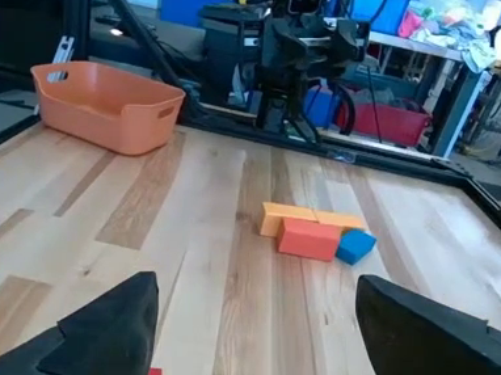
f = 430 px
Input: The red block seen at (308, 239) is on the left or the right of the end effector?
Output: right
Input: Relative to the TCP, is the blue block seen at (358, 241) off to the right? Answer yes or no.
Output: yes
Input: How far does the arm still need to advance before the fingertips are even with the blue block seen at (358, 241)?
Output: approx. 34.9 centimeters
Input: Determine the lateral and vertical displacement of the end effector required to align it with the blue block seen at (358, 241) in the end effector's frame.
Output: right 14.6 centimeters / down 13.8 centimeters
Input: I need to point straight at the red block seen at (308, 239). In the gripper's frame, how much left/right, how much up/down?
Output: right 8.2 centimeters / down 12.3 centimeters
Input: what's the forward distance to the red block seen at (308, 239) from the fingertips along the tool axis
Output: approx. 32.0 centimeters
